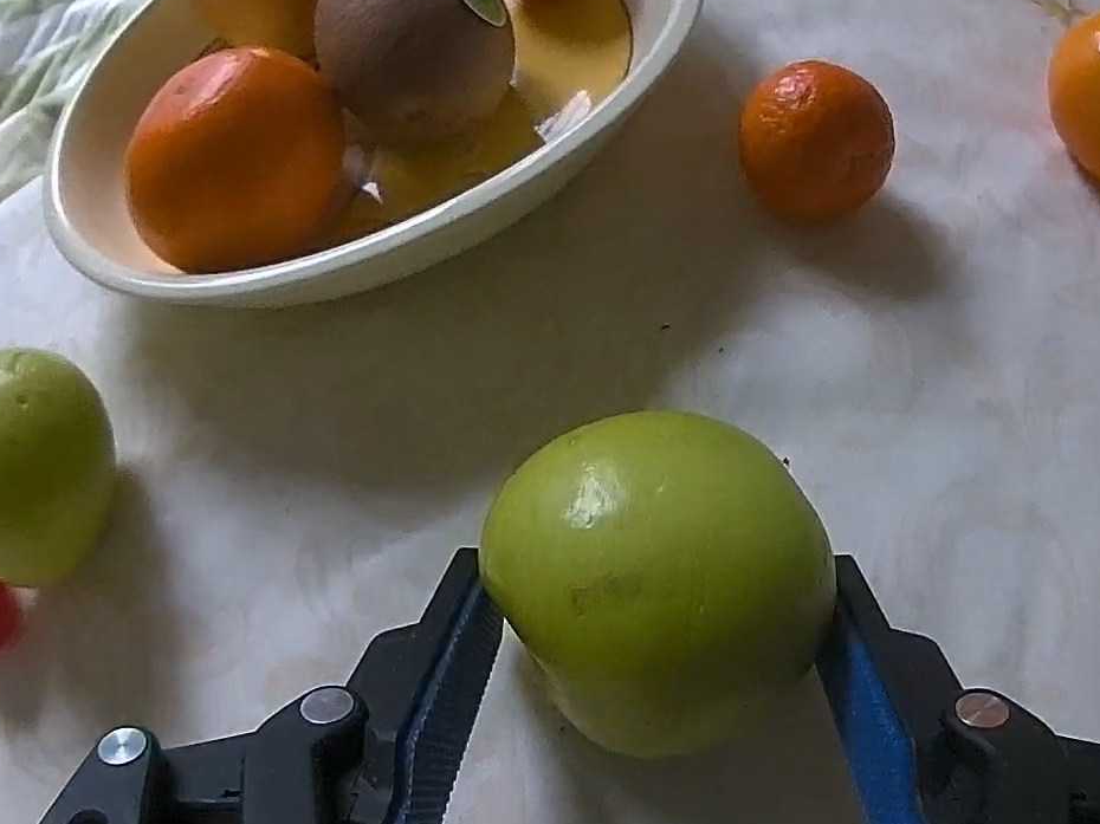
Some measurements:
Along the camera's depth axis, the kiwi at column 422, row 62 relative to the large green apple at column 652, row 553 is farther.
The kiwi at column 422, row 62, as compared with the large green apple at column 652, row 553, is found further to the left in the image.
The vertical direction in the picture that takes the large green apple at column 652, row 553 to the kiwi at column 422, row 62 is up.
